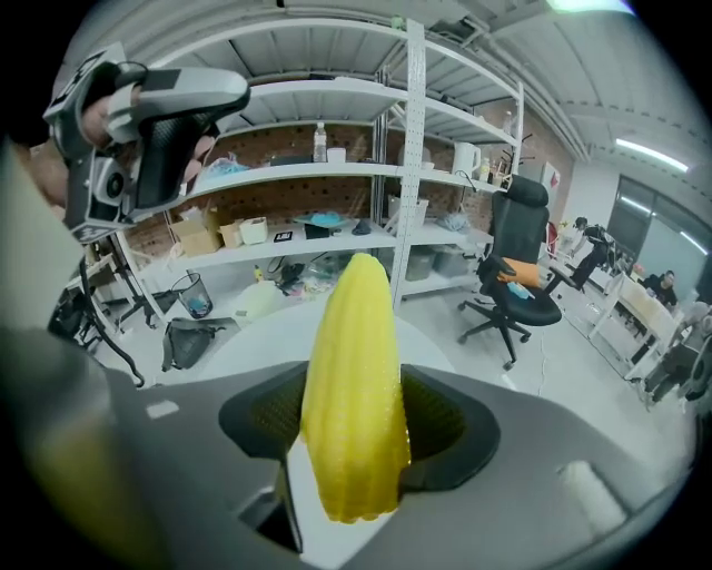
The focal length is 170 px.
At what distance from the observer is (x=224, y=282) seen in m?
1.343

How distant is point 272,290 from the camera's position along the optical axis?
92.7 cm

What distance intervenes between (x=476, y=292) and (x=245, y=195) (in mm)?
2348

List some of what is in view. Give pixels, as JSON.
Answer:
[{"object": "yellow tapered corn cob", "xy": [354, 390]}]

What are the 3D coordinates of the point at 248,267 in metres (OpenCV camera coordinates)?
(-1.046, -0.143, 1.451)

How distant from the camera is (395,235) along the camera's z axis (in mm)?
1060

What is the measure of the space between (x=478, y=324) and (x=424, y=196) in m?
1.301

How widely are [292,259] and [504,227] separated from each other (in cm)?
169.4

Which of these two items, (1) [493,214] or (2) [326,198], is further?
(2) [326,198]

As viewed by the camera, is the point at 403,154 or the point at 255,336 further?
the point at 403,154

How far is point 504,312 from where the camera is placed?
28.53 inches

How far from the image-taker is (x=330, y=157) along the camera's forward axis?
0.712 meters

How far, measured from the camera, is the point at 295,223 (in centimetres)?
135.8

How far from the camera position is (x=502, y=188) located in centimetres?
95.3

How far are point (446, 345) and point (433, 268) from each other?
29.22 inches

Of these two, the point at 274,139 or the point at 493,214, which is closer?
the point at 493,214

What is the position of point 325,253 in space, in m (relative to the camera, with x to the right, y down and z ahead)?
(-0.285, -0.259, 1.460)

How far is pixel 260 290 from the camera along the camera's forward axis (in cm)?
91.7
